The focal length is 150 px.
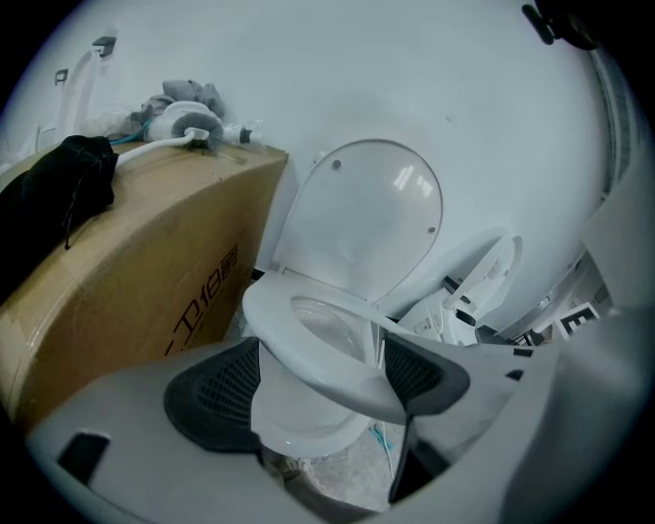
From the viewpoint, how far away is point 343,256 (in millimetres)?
387

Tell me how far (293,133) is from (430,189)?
42.5 cm

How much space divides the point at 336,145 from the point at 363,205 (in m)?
0.27

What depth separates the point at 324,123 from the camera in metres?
0.38

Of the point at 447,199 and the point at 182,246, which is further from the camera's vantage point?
the point at 447,199

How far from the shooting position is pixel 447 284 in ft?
2.40

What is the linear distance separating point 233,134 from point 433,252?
886mm

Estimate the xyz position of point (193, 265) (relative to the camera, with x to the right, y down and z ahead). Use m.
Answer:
(-0.203, 0.006, 0.196)

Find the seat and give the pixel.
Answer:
[307, 343]

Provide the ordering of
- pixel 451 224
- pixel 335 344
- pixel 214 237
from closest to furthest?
pixel 214 237
pixel 335 344
pixel 451 224

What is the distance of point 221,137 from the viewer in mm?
245

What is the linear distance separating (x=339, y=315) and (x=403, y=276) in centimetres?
22.4

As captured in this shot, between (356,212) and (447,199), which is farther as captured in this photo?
(447,199)

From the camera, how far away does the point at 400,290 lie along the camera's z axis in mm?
830

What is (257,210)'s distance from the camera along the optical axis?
40.8 centimetres

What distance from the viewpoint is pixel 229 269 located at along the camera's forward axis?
1.213 ft

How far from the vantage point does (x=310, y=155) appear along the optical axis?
17.29 inches

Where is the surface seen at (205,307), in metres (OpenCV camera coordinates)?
(-0.263, 0.101, 0.279)
